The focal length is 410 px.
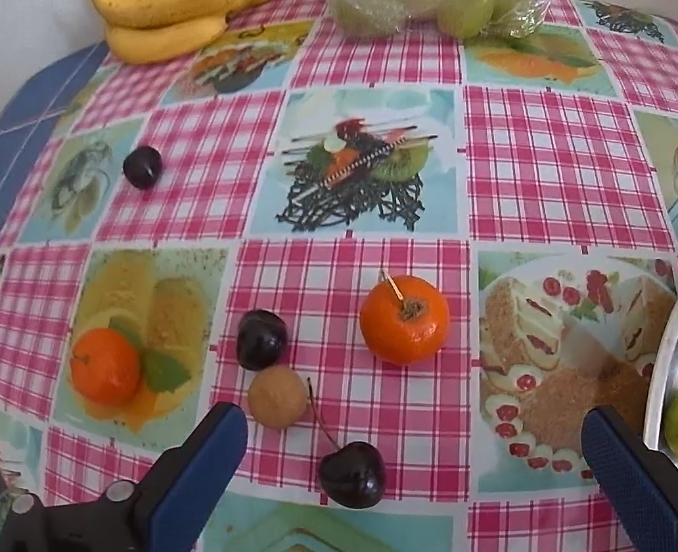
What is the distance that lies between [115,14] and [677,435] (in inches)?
21.33

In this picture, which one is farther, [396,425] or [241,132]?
[241,132]

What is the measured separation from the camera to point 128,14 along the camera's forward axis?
12.12 inches

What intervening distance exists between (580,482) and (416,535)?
75 mm

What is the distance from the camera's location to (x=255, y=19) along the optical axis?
35.0cm

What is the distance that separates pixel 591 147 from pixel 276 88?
223mm

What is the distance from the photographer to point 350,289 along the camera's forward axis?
0.643ft

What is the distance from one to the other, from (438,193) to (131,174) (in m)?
0.202

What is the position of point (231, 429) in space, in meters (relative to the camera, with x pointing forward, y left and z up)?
(0.100, 0.030, -0.040)

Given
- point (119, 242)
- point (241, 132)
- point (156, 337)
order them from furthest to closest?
point (241, 132), point (119, 242), point (156, 337)

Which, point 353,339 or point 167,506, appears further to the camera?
point 353,339

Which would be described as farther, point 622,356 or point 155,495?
point 622,356

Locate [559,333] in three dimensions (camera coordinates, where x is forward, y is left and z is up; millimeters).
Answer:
(166, -101, -27)

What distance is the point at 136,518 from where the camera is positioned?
0.204 feet

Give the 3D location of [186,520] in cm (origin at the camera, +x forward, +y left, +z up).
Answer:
(7.3, 3.6, -5.2)

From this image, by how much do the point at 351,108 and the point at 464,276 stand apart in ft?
0.459

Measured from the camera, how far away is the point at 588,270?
0.175 meters

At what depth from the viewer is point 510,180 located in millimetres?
207

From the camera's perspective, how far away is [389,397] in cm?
17.0

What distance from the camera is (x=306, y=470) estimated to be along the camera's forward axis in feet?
0.533

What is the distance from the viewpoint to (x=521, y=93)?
235mm

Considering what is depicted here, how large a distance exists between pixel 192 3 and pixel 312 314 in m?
0.316

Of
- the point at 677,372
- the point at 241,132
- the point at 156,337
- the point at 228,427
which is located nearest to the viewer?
the point at 228,427
